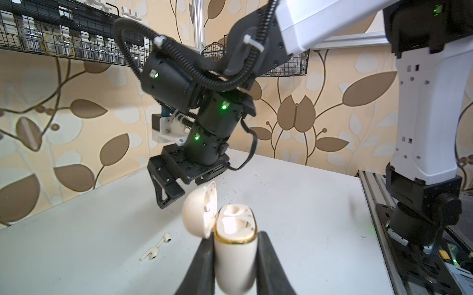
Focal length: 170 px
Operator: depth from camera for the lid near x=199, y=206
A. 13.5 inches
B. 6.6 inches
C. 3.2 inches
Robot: C
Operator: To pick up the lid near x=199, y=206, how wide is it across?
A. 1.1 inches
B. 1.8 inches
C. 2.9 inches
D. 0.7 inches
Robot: D
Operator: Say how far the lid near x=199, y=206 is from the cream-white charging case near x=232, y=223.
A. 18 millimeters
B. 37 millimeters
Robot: A
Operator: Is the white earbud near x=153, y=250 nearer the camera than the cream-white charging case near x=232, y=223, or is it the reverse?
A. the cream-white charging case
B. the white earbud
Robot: A
